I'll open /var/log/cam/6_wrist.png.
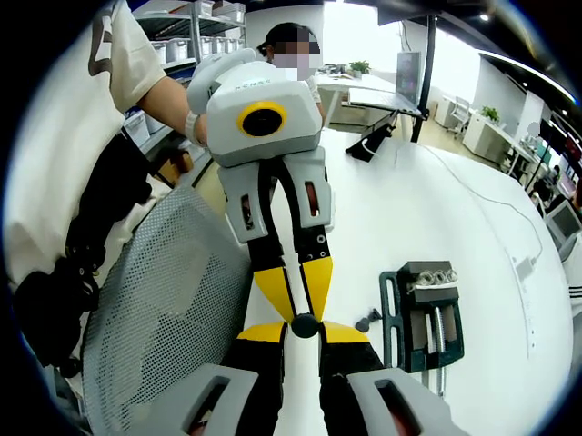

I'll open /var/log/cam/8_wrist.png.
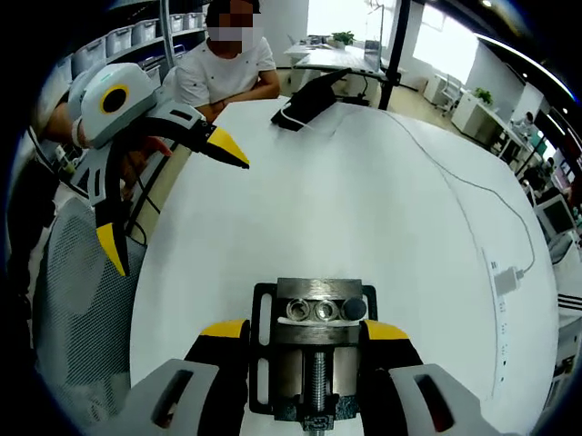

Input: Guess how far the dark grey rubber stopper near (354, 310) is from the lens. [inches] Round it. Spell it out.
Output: Five inches
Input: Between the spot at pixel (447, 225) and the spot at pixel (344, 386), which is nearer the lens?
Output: The spot at pixel (344, 386)
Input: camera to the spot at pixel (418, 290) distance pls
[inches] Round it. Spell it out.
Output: Eight inches
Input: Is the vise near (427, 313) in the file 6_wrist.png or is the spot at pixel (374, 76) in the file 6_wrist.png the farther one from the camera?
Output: The spot at pixel (374, 76) in the file 6_wrist.png
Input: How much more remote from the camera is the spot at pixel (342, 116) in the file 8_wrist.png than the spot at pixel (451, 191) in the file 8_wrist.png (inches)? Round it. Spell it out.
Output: Four inches
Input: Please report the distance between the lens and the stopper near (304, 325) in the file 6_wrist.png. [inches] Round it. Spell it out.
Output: Four inches
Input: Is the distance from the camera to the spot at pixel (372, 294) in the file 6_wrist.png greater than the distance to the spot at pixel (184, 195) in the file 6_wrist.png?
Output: Yes
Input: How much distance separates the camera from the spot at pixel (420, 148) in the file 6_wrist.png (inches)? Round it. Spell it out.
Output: Twenty-one inches
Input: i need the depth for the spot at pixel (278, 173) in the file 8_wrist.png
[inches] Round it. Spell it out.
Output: Twelve inches
